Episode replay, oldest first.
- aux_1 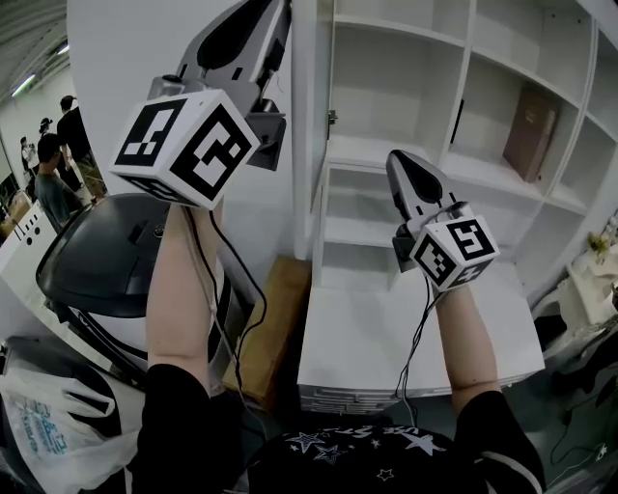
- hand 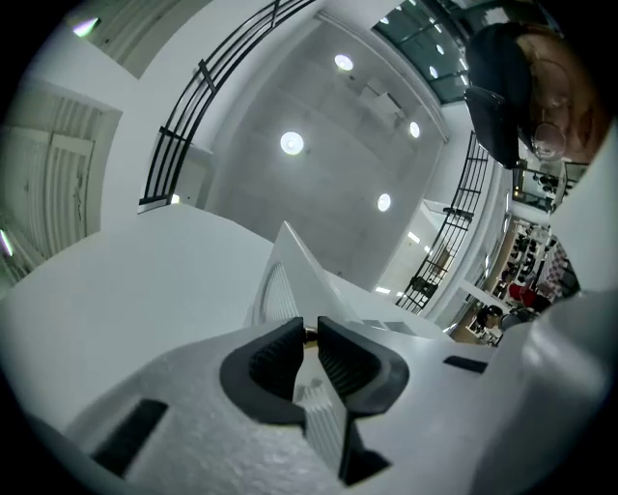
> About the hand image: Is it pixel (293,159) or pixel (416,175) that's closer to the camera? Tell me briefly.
In the depth comparison of pixel (293,159) and pixel (416,175), the closer one is pixel (293,159).
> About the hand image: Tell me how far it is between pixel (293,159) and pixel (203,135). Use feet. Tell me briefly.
The real-world distance between pixel (293,159) and pixel (203,135) is approximately 8.7 feet.
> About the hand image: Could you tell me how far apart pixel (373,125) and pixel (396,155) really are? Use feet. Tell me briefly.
Pixel (396,155) lies at a distance from pixel (373,125) of about 4.6 feet.
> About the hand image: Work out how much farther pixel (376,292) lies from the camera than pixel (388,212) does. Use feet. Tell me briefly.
Along the optical axis, pixel (376,292) is offset behind pixel (388,212) by 3.0 feet.
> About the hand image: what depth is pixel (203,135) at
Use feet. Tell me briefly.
Pixel (203,135) lies at roughly 6.5 feet from the camera.
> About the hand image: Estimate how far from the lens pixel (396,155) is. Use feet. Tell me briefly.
Pixel (396,155) sits 14.5 feet from the camera.
